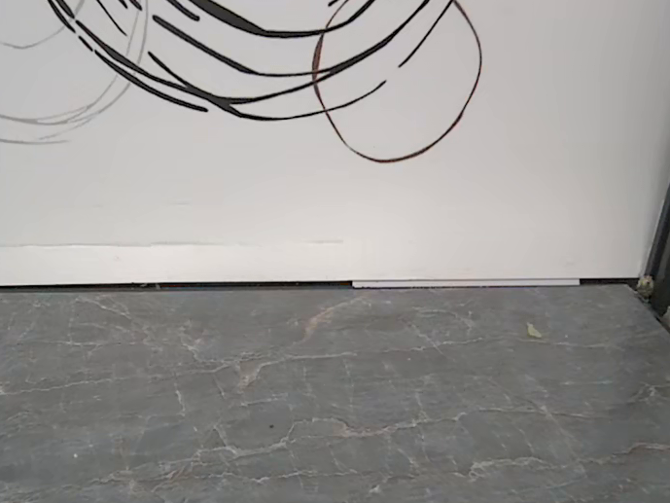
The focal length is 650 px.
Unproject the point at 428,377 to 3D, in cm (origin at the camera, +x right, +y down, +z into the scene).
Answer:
(5.4, 7.0, 37.5)

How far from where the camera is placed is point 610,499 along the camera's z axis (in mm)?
288

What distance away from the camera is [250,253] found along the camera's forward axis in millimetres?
524

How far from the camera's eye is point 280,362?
1.269 ft

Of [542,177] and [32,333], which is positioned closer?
[32,333]

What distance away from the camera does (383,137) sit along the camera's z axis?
50.7 cm

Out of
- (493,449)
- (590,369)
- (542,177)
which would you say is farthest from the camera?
(542,177)

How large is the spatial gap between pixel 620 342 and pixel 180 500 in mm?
283

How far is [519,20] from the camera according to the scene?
19.25 inches

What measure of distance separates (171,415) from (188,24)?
26.6cm

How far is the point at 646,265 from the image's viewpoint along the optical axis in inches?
21.12

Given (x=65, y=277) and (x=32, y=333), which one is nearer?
(x=32, y=333)

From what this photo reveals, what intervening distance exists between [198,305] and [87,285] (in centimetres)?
11.6

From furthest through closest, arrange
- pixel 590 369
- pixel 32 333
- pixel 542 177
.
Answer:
1. pixel 542 177
2. pixel 32 333
3. pixel 590 369

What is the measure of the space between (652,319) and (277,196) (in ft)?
0.918

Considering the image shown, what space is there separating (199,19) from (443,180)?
8.12 inches

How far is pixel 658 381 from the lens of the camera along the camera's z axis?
0.371 metres

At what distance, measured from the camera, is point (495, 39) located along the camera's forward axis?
491mm

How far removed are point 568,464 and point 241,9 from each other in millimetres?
350

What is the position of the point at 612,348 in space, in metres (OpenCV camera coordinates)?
(0.173, 0.058, 0.404)

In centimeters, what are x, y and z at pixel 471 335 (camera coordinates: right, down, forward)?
(8.7, 5.2, 41.6)

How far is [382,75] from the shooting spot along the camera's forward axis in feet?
1.624

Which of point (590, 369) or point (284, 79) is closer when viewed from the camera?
point (590, 369)
